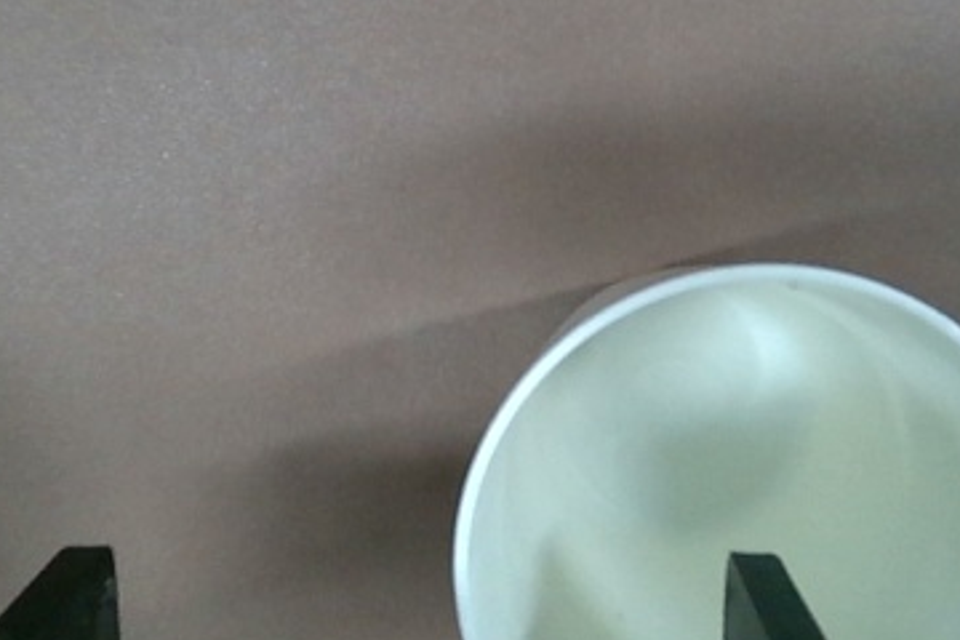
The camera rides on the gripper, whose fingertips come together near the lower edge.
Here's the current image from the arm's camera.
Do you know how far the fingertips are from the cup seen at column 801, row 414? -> 8.5 cm, roughly.
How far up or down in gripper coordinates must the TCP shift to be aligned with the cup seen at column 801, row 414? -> Move the gripper 2.0 cm up.
